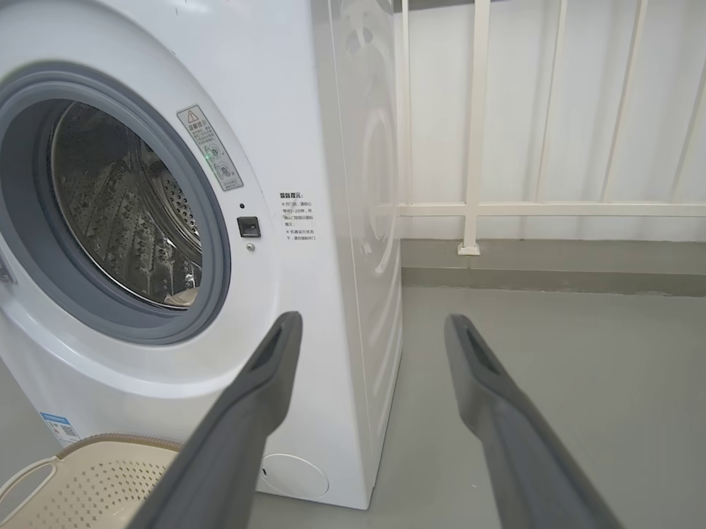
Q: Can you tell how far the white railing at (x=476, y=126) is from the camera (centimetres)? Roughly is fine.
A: 101 centimetres
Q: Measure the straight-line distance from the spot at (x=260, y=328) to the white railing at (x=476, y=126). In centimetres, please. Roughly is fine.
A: 87 centimetres
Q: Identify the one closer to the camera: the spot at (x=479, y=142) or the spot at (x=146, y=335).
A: the spot at (x=146, y=335)
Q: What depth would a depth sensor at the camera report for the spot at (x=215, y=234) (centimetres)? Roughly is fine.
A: 39 centimetres
